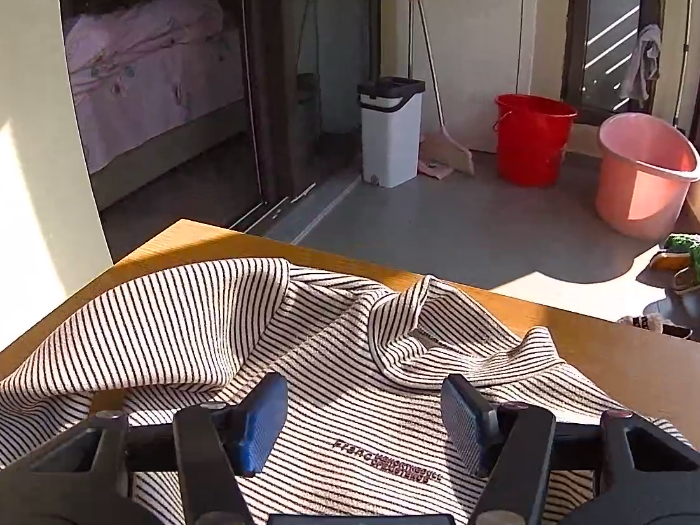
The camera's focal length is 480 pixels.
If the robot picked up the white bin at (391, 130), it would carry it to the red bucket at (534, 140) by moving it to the right in the frame.
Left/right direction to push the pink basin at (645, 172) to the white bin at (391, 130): left.
